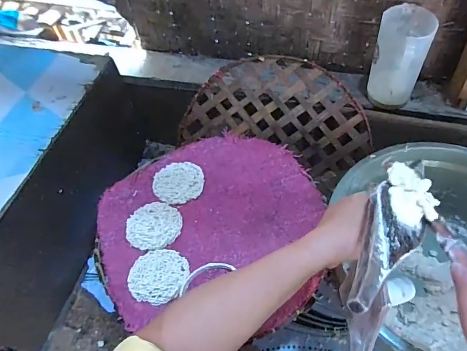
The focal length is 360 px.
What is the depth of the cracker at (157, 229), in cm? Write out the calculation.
Opposite edges: (125, 226), (182, 226)
Physical size ≈ 8.5 cm
Apparent size = 182 - 125 = 57 px
Depth = focal length * physical size / apparent size = 360 * 8.5 / 57 = 53.7 cm
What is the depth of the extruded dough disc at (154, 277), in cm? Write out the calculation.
Opposite edges: (127, 277), (188, 277)
Physical size ≈ 8.4 cm
Apparent size = 188 - 127 = 61 px
Depth = focal length * physical size / apparent size = 360 * 8.4 / 61 = 49.6 cm
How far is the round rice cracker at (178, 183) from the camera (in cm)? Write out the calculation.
Opposite edges: (152, 183), (204, 183)
Physical size ≈ 8.5 cm
Apparent size = 204 - 152 = 52 px
Depth = focal length * physical size / apparent size = 360 * 8.5 / 52 = 58.8 cm
